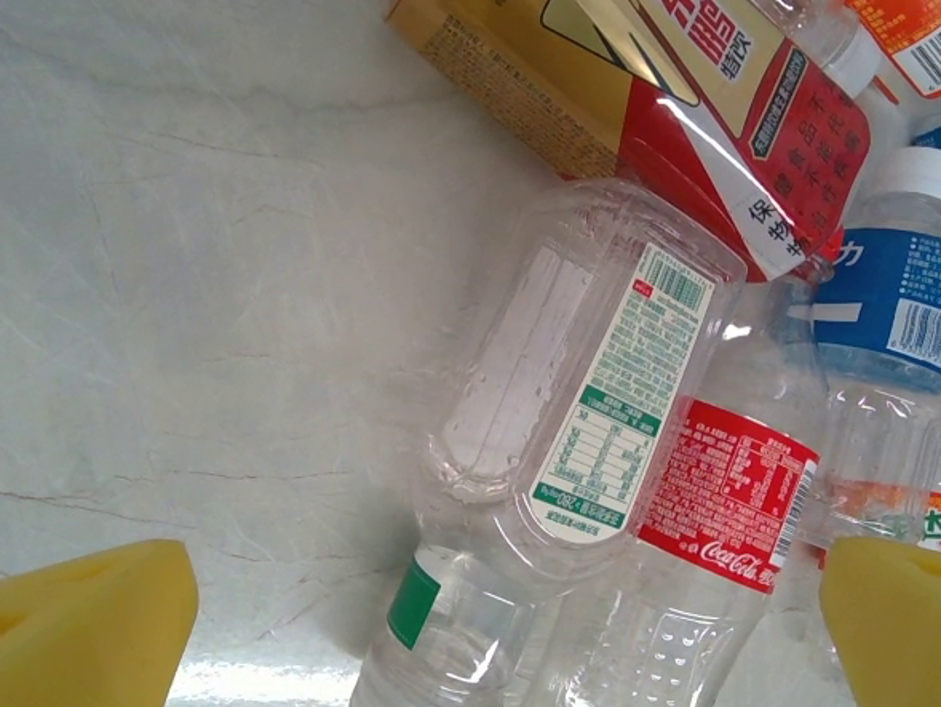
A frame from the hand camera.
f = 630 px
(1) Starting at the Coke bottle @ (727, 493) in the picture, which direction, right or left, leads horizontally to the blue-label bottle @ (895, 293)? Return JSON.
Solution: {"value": "right"}
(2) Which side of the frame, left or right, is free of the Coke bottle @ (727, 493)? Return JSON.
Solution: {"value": "left"}
